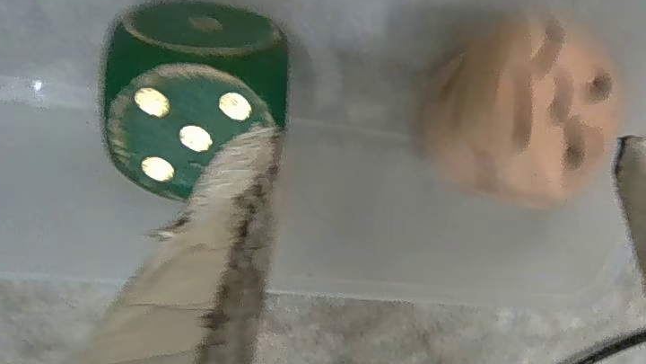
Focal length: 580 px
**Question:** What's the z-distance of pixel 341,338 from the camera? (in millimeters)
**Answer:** Its depth is about 300 mm.

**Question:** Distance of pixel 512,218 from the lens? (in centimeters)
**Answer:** The camera is 26.7 cm from pixel 512,218.

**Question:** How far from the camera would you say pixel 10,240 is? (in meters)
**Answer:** Estimated at 0.247 m.

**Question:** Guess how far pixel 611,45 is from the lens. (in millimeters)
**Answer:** I'd say 222 mm.

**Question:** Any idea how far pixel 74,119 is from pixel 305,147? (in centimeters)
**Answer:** Roughly 8.4 cm.

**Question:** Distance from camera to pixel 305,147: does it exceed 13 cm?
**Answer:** yes

